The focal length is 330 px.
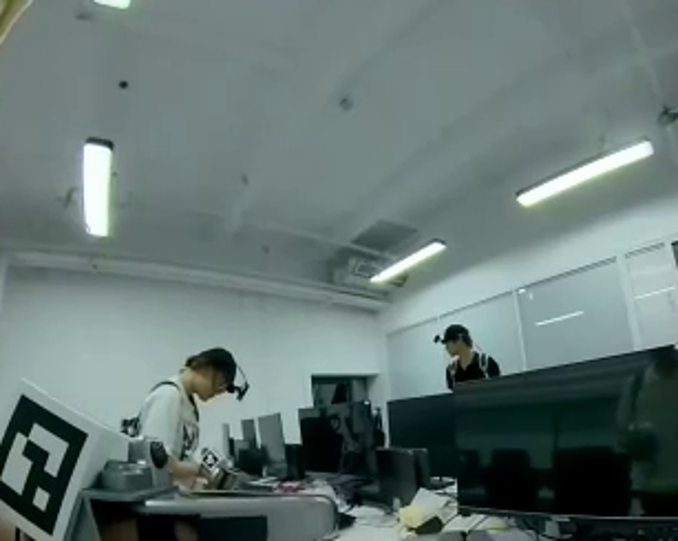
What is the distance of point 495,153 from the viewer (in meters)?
3.13

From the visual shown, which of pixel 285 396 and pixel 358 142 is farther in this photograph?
pixel 285 396

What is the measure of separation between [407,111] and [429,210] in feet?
4.88

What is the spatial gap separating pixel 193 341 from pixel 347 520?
3558mm

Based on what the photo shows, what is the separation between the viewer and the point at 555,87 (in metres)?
2.25

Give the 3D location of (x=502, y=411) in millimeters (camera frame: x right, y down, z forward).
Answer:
(385, 339, 691)

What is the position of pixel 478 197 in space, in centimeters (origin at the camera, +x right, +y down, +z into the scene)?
(159.2, -94.3, 386.2)

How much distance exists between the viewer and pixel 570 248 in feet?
9.33

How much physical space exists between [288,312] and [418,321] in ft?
5.85

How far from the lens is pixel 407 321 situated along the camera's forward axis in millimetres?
4663

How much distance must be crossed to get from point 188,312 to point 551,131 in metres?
4.38

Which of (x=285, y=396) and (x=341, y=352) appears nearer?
(x=285, y=396)

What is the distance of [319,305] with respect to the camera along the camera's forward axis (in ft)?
16.39

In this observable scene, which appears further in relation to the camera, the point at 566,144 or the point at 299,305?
the point at 299,305

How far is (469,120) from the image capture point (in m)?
2.88

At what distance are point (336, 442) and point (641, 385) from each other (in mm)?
1192

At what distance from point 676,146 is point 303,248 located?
4.40m

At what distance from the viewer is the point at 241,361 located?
4.26 meters

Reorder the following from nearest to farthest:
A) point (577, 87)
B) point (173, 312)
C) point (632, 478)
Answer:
1. point (632, 478)
2. point (577, 87)
3. point (173, 312)

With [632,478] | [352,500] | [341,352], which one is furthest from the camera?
[341,352]

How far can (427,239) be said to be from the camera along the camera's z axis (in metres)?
4.49

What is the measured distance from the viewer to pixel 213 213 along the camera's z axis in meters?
4.08

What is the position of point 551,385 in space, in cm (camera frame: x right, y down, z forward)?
(46.3, 24.4, 60.5)
